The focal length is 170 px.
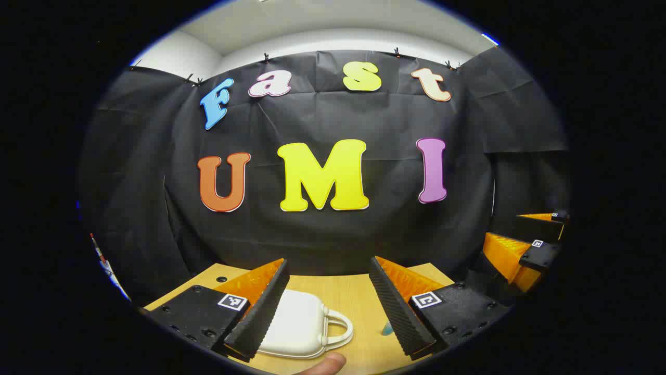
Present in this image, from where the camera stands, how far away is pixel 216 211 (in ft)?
1.979

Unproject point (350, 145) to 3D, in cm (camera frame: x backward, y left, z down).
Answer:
(-59.4, -7.1, -18.5)

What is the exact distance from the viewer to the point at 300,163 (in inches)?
23.52

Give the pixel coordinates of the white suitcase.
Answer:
[297, 323]

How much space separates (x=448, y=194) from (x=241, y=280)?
761mm

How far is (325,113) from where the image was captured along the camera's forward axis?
596 mm

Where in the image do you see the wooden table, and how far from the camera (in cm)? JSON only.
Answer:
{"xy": [354, 291], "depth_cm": 49.5}

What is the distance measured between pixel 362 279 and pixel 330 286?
13.6cm

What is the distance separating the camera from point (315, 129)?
59.5cm

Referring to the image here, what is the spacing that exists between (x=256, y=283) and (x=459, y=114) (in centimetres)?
92.0

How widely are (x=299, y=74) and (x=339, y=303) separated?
1.086 meters

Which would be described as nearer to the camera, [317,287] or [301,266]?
[317,287]

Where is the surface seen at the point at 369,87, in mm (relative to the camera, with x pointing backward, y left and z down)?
(-589, -167, -510)

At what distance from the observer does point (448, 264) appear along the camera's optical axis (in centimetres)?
60.0

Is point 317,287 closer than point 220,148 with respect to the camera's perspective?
Yes

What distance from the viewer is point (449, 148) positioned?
579 millimetres

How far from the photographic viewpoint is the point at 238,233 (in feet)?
1.985

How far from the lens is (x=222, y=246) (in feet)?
1.984
